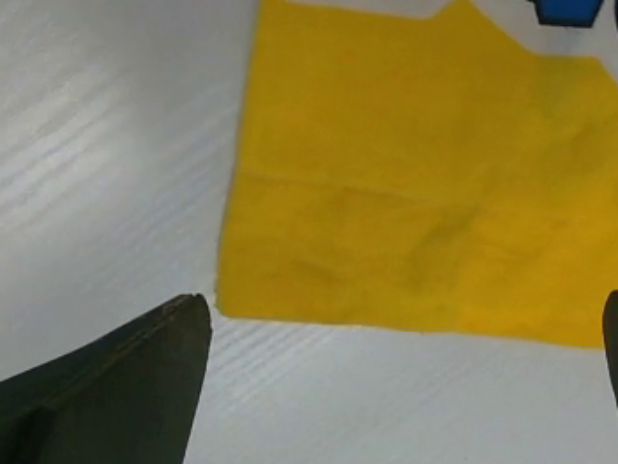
The dinner table at 20,96 and the yellow mat at 585,237: which of them is farther from the lens?
Answer: The yellow mat is farther.
distance camera the point at 133,46
(Unit: mm)
Answer: I'd say 174 mm.
The point at 608,406 is how far from the camera in mm?
Answer: The point at 608,406 sits about 244 mm away.
Say how far the yellow mat at 585,237 is from the point at 57,433. (Unit: mm)
Answer: Approximately 168 mm.
whether the point at 150,142 is farther from the viewer than the point at 57,433
Reply YES or NO.
Answer: YES
